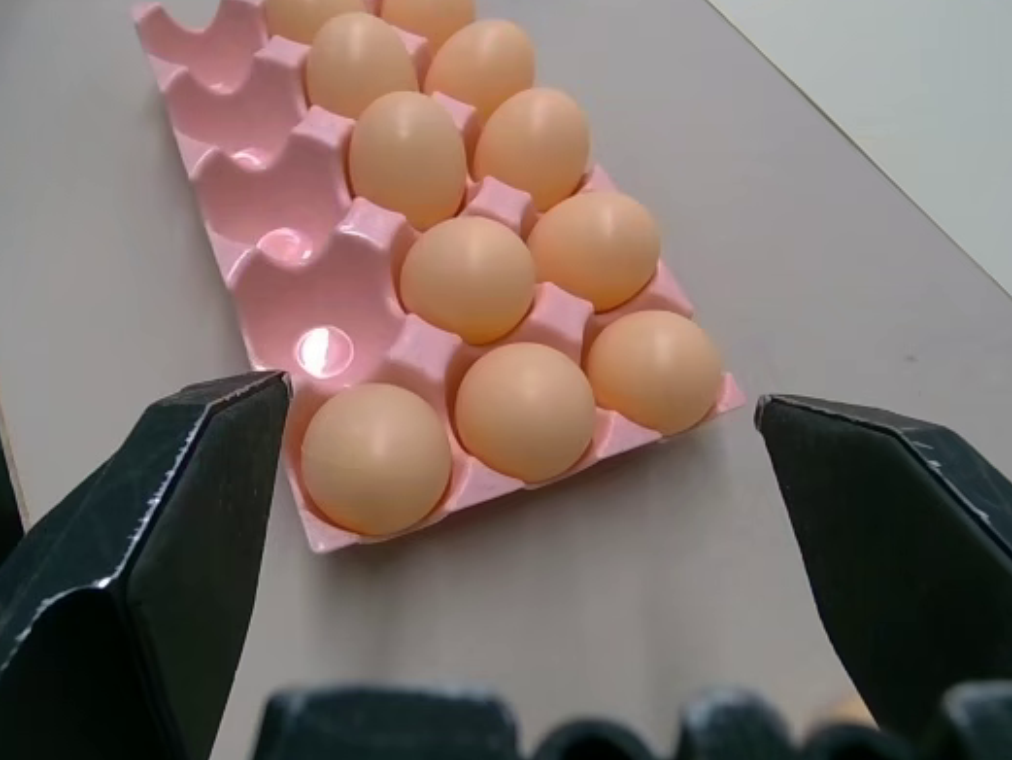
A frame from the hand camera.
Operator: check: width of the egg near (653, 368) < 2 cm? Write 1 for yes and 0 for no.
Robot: 0
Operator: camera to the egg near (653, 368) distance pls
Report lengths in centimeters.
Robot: I'd say 21.6 cm.
